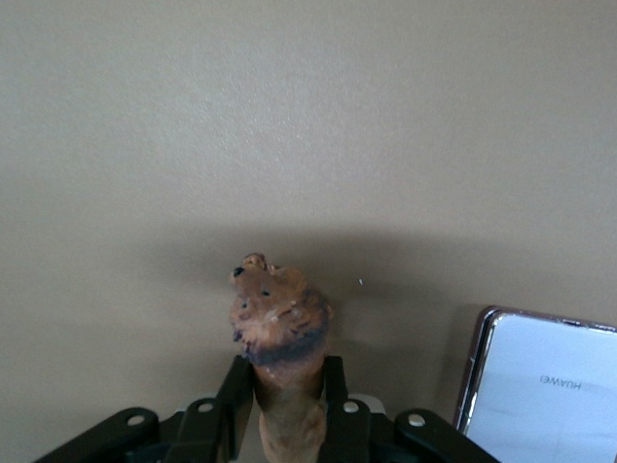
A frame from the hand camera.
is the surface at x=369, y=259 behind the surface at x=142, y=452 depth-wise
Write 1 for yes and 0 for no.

1

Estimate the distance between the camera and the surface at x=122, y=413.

110 mm

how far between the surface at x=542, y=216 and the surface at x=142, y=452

193 mm

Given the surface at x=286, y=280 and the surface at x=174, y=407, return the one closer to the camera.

the surface at x=286, y=280

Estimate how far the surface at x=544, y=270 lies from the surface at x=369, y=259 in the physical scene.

89 mm

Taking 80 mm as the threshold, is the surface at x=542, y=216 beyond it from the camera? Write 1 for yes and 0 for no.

1

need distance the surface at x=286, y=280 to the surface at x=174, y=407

120 mm

